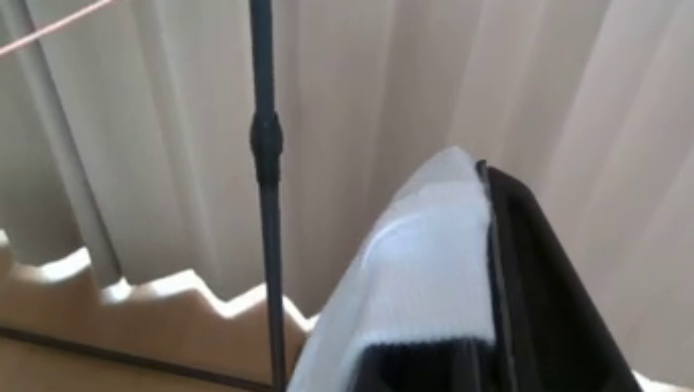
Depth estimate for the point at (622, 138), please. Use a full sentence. The camera sees the point at (622, 138) at a depth of 0.9 m.
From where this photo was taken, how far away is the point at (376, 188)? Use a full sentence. In this image, the depth of the point at (376, 188) is roughly 1.2 m.
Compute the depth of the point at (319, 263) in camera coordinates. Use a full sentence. Measured from the camera, the point at (319, 263) is 1.4 m away.
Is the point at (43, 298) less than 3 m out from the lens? yes
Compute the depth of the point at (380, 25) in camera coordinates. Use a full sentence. The camera's distance to the point at (380, 25) comes out to 1.0 m.
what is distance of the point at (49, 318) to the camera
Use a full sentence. The point at (49, 318) sits 1.5 m from the camera.
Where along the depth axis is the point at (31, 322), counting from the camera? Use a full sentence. The distance between the lens and the point at (31, 322) is 1.5 m.
